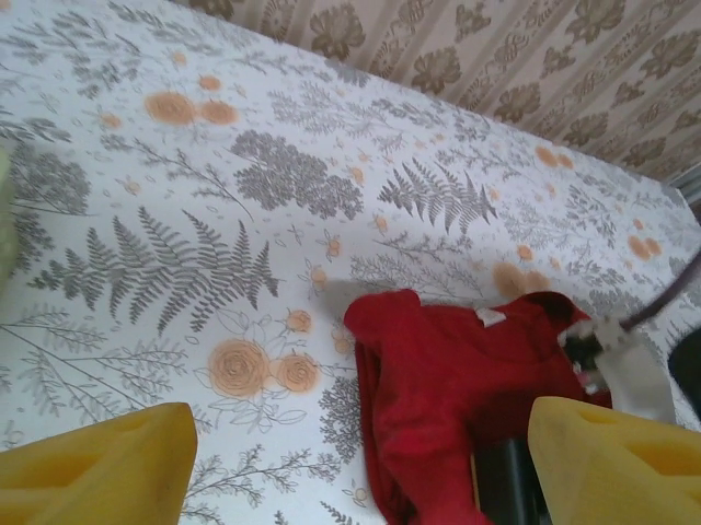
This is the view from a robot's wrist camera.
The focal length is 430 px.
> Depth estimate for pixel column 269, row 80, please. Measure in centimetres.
The depth is 44 centimetres.
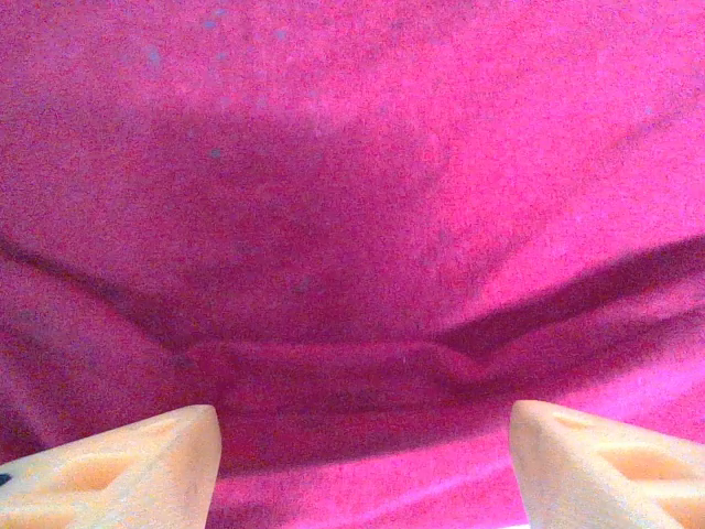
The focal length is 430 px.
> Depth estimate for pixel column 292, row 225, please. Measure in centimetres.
The depth is 13 centimetres.
